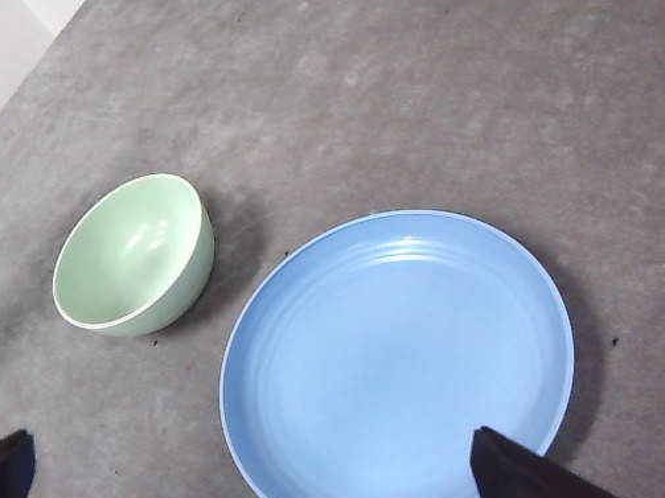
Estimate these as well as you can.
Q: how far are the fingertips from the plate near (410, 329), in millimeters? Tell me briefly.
251mm.
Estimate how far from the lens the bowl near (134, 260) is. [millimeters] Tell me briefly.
Looks like 515mm.
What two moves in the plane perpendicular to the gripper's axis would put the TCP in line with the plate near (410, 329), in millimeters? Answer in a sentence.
The in-plane displacement from the gripper axis to the plate near (410, 329) amounts to 94mm right and 70mm down.
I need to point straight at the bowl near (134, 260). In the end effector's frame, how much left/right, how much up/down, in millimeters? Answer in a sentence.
The in-plane displacement from the gripper axis to the bowl near (134, 260) amounts to 102mm left and 79mm down.
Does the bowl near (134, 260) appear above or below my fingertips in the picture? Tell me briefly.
The bowl near (134, 260) appears above the fingertips in the picture.
